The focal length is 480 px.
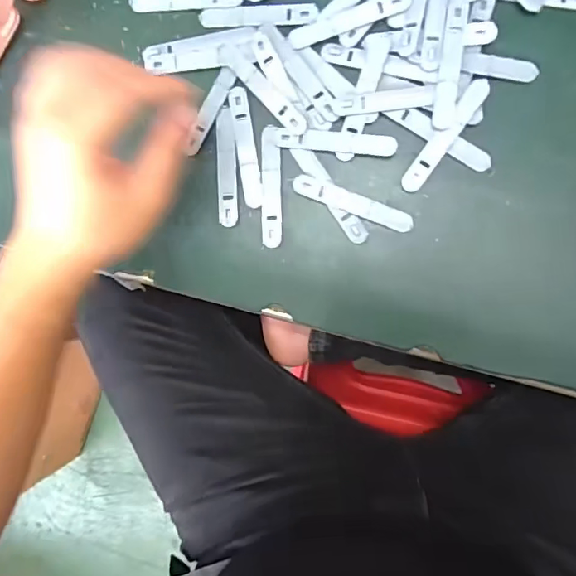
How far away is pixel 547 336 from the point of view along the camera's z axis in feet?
1.16

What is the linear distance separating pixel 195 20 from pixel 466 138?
236 millimetres

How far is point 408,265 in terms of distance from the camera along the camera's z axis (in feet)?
1.20

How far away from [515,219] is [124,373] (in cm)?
42.1

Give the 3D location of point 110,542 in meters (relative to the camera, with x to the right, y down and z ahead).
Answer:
(-0.440, 0.630, 1.240)

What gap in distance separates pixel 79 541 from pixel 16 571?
0.672 ft

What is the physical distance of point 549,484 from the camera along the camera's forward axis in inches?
17.68

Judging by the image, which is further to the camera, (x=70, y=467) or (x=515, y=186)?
(x=70, y=467)

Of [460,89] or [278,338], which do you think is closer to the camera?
[460,89]

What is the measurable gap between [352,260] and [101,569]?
50.15 inches

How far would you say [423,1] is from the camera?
34.1 centimetres

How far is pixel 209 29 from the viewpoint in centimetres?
37.8

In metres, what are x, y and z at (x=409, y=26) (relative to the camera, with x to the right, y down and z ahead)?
(0.091, -0.195, 0.346)

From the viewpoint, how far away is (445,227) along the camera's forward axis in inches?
14.10

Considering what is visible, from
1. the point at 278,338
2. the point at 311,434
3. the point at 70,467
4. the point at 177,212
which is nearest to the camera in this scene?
the point at 177,212

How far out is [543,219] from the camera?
351mm

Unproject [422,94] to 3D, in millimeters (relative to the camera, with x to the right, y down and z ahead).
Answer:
(100, -144, 348)

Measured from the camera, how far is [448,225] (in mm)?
357

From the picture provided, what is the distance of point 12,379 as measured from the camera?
304 mm

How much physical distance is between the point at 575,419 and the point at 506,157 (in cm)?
26.5

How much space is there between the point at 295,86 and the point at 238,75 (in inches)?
1.87

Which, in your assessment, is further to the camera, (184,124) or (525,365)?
(525,365)

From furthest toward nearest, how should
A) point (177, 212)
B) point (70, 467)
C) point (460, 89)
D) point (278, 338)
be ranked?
point (70, 467) → point (278, 338) → point (177, 212) → point (460, 89)
